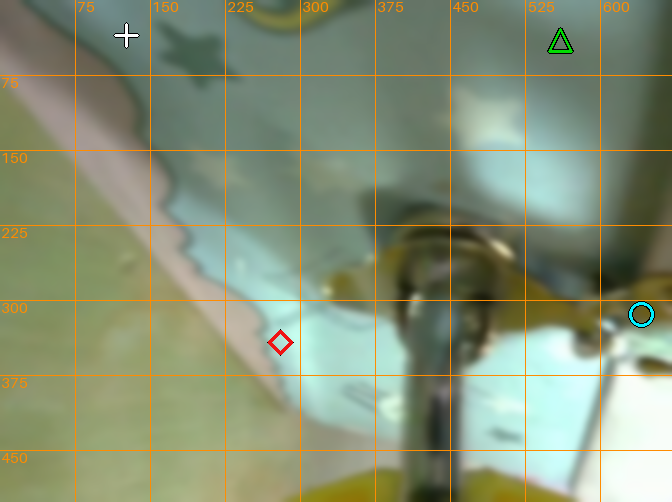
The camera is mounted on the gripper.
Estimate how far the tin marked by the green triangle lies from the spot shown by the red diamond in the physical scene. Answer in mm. approx 71 mm
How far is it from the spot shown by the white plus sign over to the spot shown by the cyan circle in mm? The distance is about 62 mm.
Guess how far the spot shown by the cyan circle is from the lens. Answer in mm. Close to 75 mm.
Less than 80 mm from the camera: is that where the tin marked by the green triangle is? yes
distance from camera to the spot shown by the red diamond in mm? 112 mm from the camera.
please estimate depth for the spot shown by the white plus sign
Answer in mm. Its depth is about 65 mm.
